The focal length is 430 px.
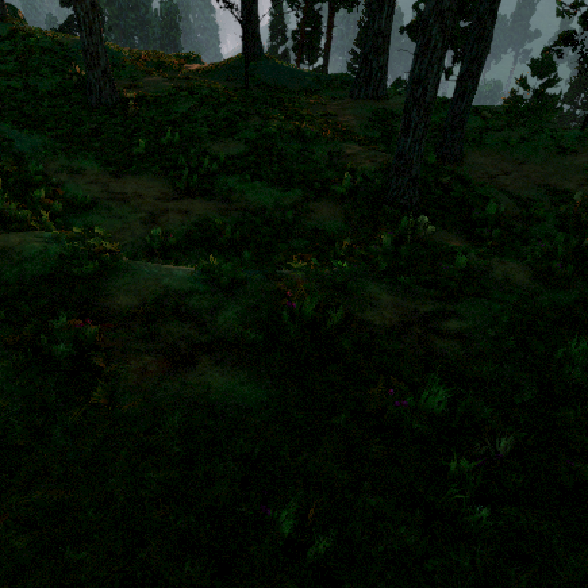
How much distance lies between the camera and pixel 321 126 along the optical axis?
16.0 metres

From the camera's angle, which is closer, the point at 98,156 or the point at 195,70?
the point at 98,156

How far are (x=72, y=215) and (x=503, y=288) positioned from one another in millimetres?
8495

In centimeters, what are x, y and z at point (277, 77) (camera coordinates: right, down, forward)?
(-96, -1034, 2220)

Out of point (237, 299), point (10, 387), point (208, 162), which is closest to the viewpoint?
point (10, 387)

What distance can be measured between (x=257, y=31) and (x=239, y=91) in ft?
16.3

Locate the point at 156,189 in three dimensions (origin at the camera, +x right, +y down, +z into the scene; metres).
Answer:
(-3.65, -2.69, 11.27)

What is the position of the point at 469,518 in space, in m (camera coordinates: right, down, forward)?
(1.08, 1.40, 2.72)

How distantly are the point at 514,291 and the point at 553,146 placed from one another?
516 inches

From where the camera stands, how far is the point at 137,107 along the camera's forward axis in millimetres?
14356

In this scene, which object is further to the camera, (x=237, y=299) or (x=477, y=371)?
(x=237, y=299)

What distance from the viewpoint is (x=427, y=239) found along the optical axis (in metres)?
7.94

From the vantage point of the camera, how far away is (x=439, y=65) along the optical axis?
9.49 metres

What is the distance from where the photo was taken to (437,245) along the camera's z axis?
735cm

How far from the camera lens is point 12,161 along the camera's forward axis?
412 inches

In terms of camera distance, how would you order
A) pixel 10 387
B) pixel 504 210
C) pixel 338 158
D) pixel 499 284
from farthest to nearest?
pixel 338 158 → pixel 504 210 → pixel 499 284 → pixel 10 387

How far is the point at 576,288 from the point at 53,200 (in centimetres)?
978

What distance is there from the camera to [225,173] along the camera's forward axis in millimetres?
12127

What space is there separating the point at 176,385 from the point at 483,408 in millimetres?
2661

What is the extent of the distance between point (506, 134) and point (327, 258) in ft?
39.9

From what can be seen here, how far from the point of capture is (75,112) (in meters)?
14.7

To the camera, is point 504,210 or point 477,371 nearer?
point 477,371

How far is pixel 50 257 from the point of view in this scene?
5259mm
